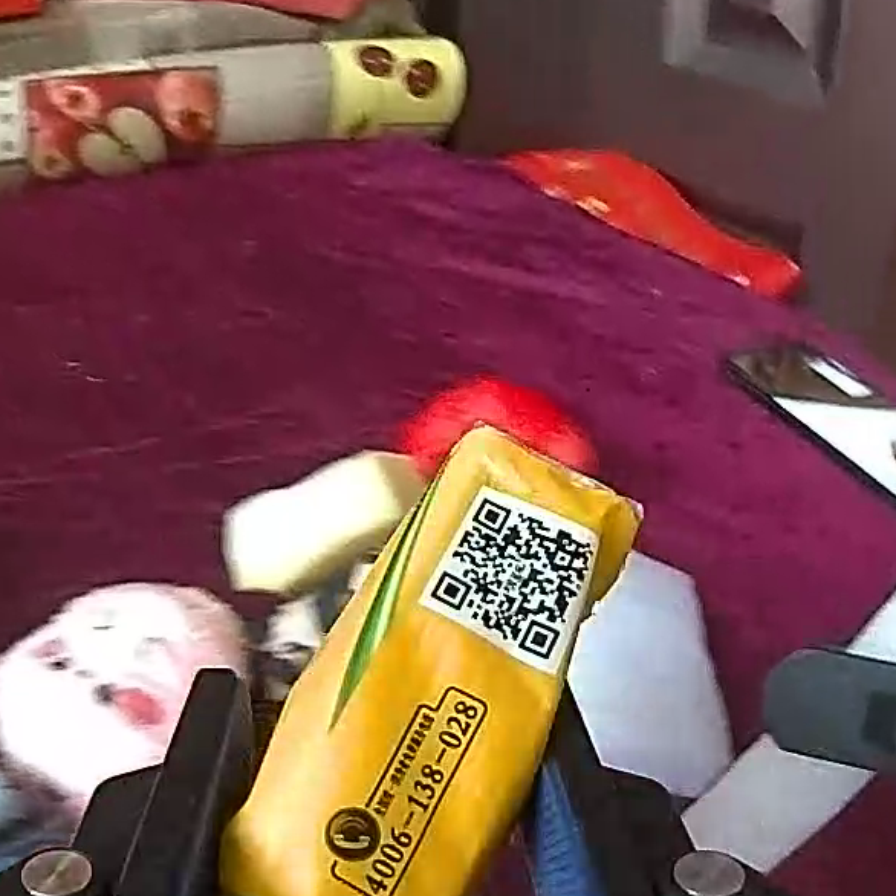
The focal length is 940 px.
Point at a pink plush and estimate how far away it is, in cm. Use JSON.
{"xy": [118, 676], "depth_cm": 23.4}
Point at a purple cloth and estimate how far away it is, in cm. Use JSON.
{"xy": [234, 331], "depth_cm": 48.7}
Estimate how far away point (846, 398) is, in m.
0.443
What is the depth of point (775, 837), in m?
0.150
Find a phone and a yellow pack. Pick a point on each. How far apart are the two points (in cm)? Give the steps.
Phone: at (863, 431), depth ≈ 41.8 cm
Yellow pack: at (424, 746), depth ≈ 9.6 cm
Offset across the image ≈ 24.2 cm
Depth offset = 41.8 − 9.6 = 32.2 cm
Straight-line distance = √(offset across the image² + depth offset²) = √(24.2² + 32.2²) = 40.3 cm
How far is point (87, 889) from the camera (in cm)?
7.6
